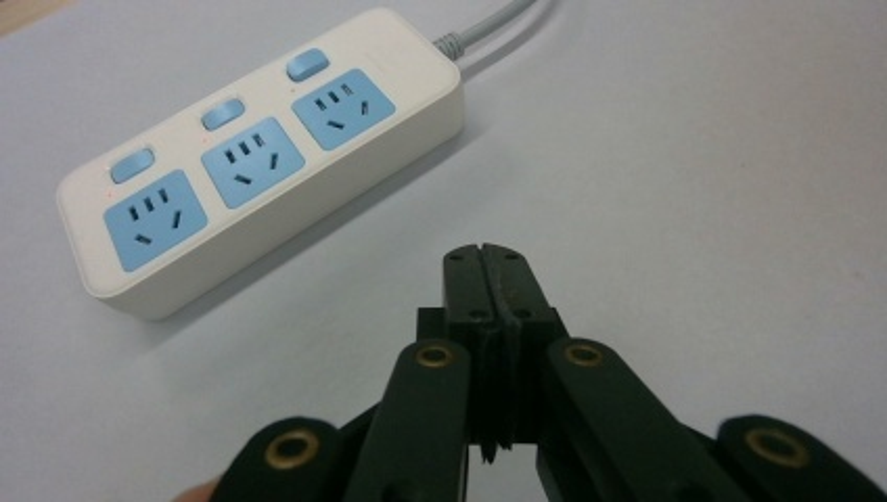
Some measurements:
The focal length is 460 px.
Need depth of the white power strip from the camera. 174 millimeters
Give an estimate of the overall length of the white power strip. 164 millimeters
